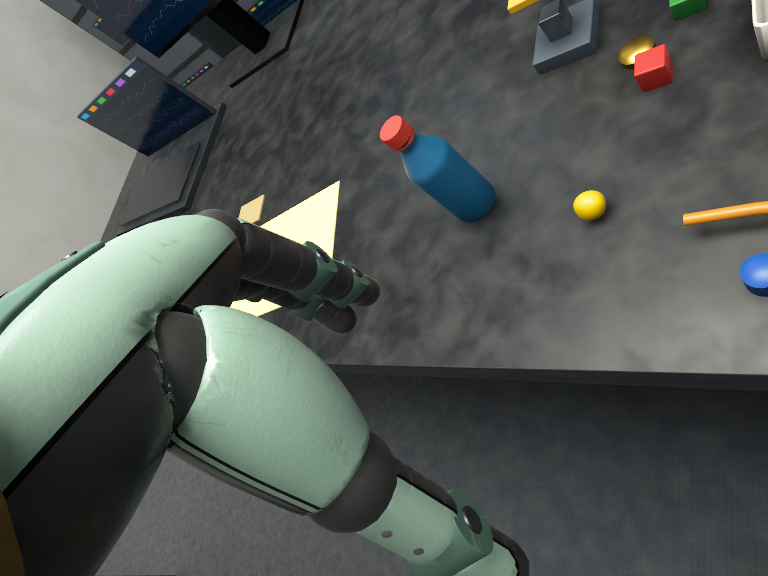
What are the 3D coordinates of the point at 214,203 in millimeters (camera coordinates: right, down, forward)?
(-393, -196, 1181)

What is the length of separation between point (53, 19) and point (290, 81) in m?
2.840

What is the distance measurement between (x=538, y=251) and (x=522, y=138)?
0.522 ft

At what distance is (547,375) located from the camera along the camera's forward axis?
499 mm

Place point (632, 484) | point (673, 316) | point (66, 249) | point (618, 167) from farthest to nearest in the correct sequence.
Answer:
1. point (66, 249)
2. point (632, 484)
3. point (618, 167)
4. point (673, 316)

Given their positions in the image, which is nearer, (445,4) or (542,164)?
(542,164)

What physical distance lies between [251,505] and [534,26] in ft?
5.819

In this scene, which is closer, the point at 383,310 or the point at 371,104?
the point at 383,310

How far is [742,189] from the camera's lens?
0.423 meters

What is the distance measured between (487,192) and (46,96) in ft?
10.984

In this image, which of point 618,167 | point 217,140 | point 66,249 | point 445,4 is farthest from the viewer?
point 66,249

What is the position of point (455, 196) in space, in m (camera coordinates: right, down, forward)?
(0.079, -0.102, 0.567)

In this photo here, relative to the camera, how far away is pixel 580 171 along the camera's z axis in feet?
1.762

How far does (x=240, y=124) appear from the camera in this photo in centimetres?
125.7

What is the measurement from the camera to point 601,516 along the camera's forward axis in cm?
107.6

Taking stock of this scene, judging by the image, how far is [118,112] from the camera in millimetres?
1443

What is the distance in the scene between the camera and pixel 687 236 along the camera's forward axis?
17.28 inches

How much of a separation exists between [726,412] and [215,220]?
116.1 cm

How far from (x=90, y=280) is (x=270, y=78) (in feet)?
4.228

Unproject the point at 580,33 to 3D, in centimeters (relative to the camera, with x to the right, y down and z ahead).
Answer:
(22.4, -29.1, 58.2)

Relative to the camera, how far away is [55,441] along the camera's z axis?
0.053 m

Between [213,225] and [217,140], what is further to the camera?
[217,140]

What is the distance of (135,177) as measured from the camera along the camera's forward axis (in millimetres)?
1740
